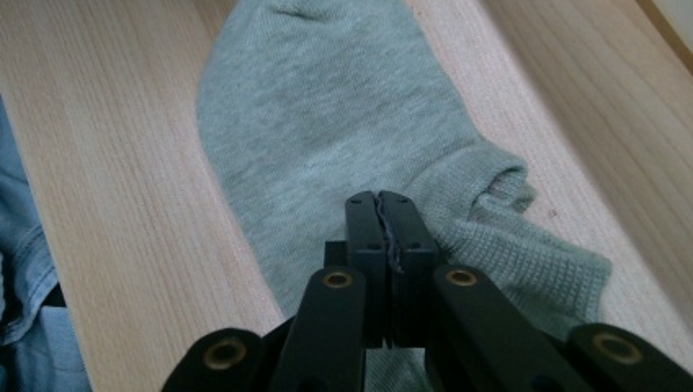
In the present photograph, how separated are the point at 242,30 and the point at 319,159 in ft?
0.168

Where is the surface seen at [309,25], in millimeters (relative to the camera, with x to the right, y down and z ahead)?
(-11, -52, 107)

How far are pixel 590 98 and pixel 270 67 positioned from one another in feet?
0.328

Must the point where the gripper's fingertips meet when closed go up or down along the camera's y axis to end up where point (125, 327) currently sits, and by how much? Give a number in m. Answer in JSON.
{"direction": "down", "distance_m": 0.035}

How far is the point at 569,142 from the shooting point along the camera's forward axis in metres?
0.110

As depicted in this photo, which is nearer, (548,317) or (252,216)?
(548,317)

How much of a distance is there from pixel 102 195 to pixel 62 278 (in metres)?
0.032

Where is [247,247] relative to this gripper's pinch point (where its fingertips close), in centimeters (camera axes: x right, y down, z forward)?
(-4.1, 0.8, 0.2)

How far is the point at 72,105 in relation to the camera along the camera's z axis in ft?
0.428

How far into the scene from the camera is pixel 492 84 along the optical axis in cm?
11.5

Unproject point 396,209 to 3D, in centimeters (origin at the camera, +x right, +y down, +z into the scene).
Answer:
(1.2, 0.3, 8.5)

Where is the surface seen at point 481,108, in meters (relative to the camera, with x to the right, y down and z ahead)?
(0.044, -0.028, 0.114)

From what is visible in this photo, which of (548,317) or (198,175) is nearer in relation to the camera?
(548,317)

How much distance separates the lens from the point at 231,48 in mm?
119

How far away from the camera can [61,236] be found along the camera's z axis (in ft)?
0.408

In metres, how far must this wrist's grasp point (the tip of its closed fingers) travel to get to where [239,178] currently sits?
0.046

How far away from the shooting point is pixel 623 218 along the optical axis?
0.105 metres

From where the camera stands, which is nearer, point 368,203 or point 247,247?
point 368,203

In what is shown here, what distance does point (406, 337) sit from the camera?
0.247ft

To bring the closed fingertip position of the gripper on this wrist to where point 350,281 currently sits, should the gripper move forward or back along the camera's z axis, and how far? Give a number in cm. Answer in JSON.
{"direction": "back", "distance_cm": 4.6}

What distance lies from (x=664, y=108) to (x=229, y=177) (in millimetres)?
139

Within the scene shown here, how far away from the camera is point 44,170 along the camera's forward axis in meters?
0.128

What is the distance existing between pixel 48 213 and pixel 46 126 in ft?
0.107

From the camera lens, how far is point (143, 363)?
115mm
